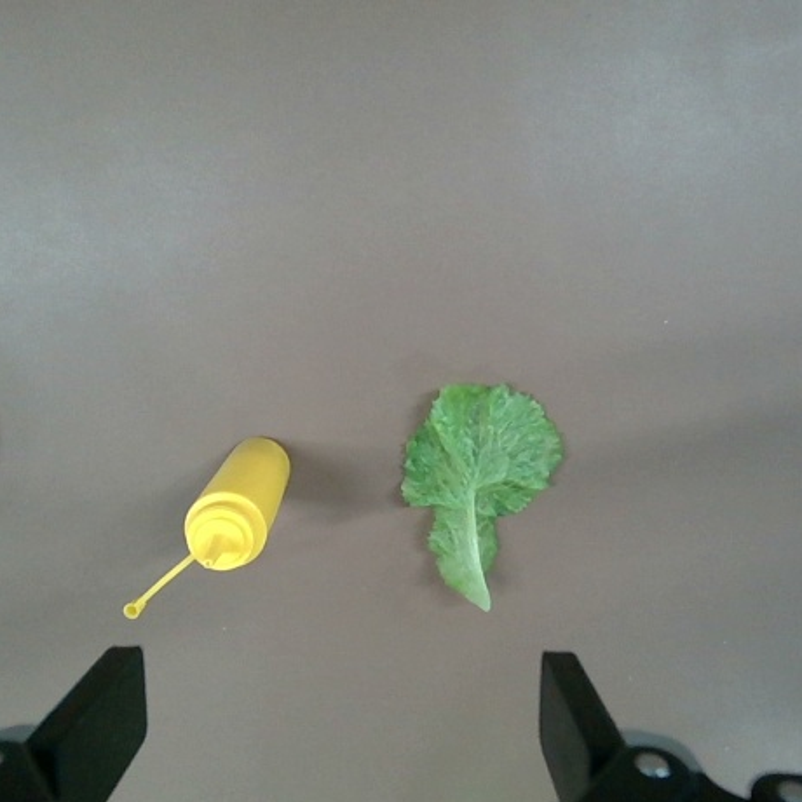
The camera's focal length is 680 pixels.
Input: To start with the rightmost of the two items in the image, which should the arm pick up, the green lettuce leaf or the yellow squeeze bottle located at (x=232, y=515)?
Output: the green lettuce leaf
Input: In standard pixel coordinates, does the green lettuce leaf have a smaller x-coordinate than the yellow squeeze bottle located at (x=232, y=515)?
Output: no
